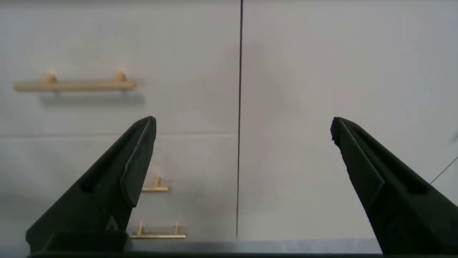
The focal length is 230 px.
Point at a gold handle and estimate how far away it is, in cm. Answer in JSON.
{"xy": [50, 85], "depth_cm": 28.2}
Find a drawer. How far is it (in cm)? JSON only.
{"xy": [167, 40], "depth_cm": 26.2}
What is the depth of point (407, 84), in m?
0.315
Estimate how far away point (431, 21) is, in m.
0.248
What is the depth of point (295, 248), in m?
0.718
